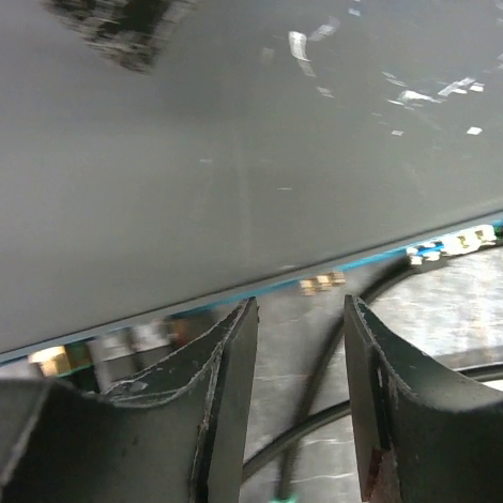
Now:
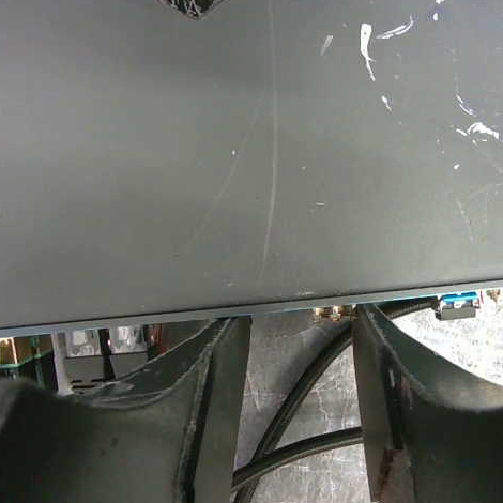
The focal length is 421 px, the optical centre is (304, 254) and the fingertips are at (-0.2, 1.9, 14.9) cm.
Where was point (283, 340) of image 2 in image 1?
[291, 325]
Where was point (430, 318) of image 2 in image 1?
[422, 281]
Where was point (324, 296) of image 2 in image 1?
[305, 267]
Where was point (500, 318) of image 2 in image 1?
[490, 270]
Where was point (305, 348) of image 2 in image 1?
[312, 328]
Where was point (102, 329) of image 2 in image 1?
[123, 329]
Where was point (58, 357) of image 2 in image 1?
[98, 362]
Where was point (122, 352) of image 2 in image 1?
[145, 349]
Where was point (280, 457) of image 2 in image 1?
[312, 422]
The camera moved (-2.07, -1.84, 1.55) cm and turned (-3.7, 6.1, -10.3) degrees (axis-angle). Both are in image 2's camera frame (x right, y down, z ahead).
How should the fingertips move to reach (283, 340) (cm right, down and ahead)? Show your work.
In image 1: (291, 325)
Lens distortion: small
Corrected for the turn = (291, 325) rotated by (3.7, -6.1, 10.3) degrees = (236, 291)
Shift in y = 291 - 340 = -49 px
Pixels from centre = 291 - 254 = 37 px
Depth = (focal length * move down - pixels from centre * move ahead) / shift = (421 * (-1.84) - 37 * 1.55) / (-49) = (-774.64 - 57.35) / (-49) = -831.99 / (-49) = 17.0 cm
Right of the camera = (x - centre x) * depth / focal length = (283 - 304) * 17.0 / 421 = -0.8 cm
Down from the camera = (y - centre y) * depth / focal length = (340 - 254) * 17.0 / 421 = 3.5 cm
From the fingertips = (right, down, depth) - fingertips = (-0.8, 3.5, 17.0) - (-0.2, 1.9, 14.9) = (-0.6, 1.6, 2.1) cm
If I closed now, would that point be between the fingertips? no
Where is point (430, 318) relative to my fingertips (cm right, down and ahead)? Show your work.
In image 1: (422, 281)
Lens distortion: small
Corrected for the turn = (422, 281) rotated by (3.7, -6.1, 10.3) degrees = (371, 270)
Shift in x = 371 - 430 = -59 px
Pixels from centre = 371 - 304 = 67 px
Depth = (focal length * move right - pixels from centre * move ahead) / shift = (421 * (-2.07) - 67 * 1.55) / (-59) = (-871.47 - 103.85) / (-59) = -975.32 / (-59) = 16.5 cm
Right of the camera = (x - centre x) * depth / focal length = (430 - 304) * 16.5 / 421 = 4.9 cm
Down from the camera = (y - centre y) * depth / focal length = (318 - 254) * 16.5 / 421 = 2.5 cm
From the fingertips = (right, down, depth) - fingertips = (4.9, 2.5, 16.5) - (-0.2, 1.9, 14.9) = (5.1, 0.6, 1.6) cm
If I closed now, would that point be between the fingertips? no
